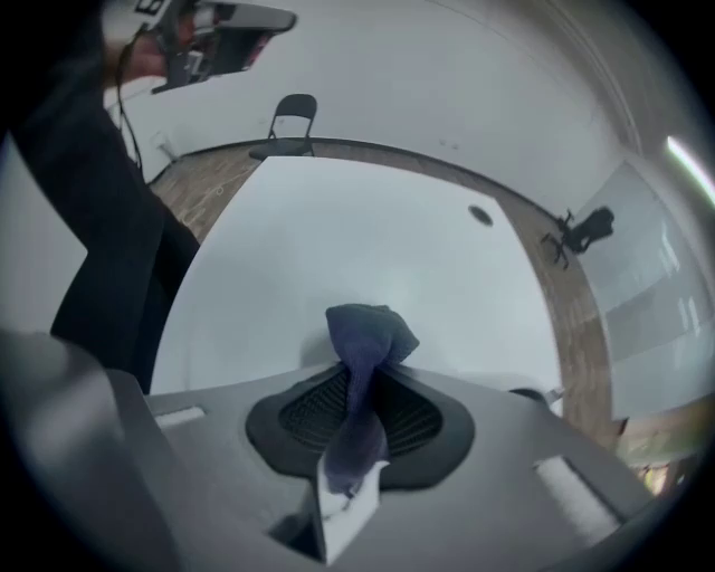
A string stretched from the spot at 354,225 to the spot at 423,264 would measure 11.1cm.
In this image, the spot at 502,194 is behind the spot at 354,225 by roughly 183.7cm.
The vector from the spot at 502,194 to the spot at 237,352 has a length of 340.9cm.
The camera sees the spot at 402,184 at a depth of 30.2cm.
